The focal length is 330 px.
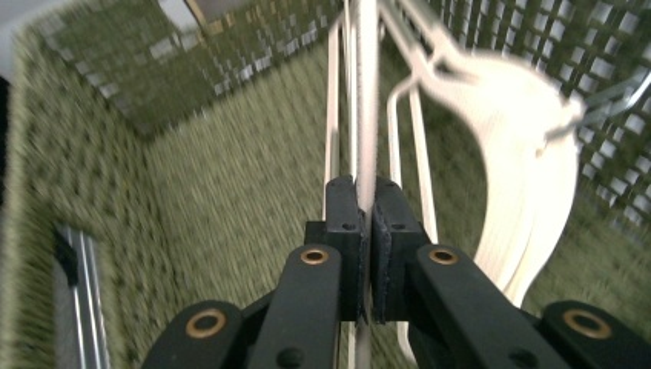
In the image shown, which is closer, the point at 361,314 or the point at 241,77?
the point at 361,314

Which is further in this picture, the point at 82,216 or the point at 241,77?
the point at 241,77

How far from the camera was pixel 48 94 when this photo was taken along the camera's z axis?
0.197 metres

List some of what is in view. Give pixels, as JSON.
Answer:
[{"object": "hanger", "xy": [366, 93]}]

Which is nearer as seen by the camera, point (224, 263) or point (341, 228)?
point (341, 228)

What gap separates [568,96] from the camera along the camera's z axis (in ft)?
0.573

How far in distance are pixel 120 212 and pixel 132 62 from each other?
4.98 inches

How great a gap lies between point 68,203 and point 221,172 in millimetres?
119

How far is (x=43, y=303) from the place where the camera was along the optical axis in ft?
0.401

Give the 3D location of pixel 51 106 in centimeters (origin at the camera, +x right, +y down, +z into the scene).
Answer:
(-16.0, -4.5, 19.3)

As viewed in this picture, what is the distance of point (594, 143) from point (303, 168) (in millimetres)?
180

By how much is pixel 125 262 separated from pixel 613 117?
0.263 meters

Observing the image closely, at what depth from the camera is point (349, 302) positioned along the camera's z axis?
0.270 feet

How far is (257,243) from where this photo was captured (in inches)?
9.32

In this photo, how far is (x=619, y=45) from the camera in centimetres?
14.0

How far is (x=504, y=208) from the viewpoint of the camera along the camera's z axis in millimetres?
110

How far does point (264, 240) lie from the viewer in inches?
9.32

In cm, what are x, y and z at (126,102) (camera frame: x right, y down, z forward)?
(-16.7, -6.9, 27.7)
